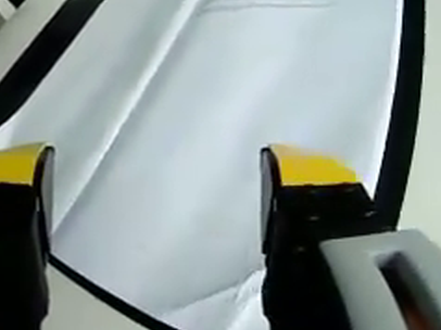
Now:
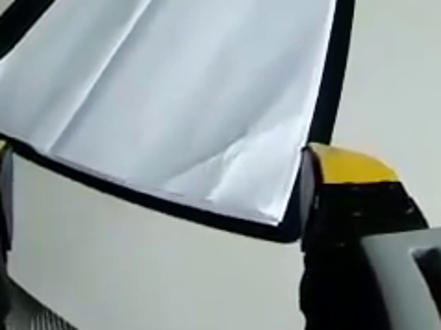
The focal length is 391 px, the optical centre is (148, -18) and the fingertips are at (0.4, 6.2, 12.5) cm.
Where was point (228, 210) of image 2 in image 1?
out of view
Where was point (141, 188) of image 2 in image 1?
[152, 311]
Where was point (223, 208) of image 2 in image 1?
out of view
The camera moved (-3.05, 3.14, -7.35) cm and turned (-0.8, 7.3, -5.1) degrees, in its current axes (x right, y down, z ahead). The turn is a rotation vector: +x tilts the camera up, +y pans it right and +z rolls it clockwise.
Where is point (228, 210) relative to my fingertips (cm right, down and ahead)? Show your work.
Match in image 1: out of view, so can't triangulate
Estimated depth: about 19.2 cm
Right of the camera: about 4.5 cm
Down from the camera: about 12.9 cm
From the fingertips = (right, down, depth) - fingertips = (4.5, 12.9, 19.2) - (0.4, 6.2, 12.5) = (4.1, 6.7, 6.7) cm
Would closing now pinch that exact spot? no
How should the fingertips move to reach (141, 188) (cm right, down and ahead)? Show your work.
Match in image 1: (152, 311)
Lens distortion: too large to triangulate
Estimated depth: about 22.8 cm
Right of the camera: about -0.5 cm
Down from the camera: about 13.3 cm
From the fingertips = (right, down, depth) - fingertips = (-0.5, 13.3, 22.8) - (0.4, 6.2, 12.5) = (-0.9, 7.1, 10.3) cm
Would closing now pinch that exact spot? no
